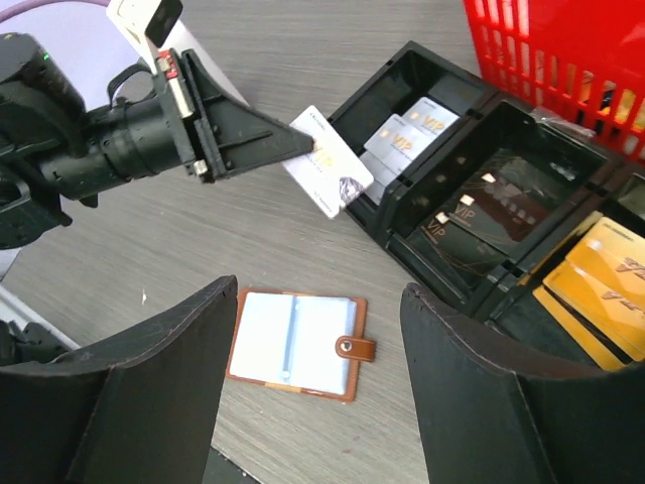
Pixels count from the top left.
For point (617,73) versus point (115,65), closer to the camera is point (617,73).
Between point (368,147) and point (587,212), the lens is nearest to point (587,212).
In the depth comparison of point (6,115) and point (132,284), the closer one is point (6,115).
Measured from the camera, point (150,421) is 77 mm away.
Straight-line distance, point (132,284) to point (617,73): 577 mm.
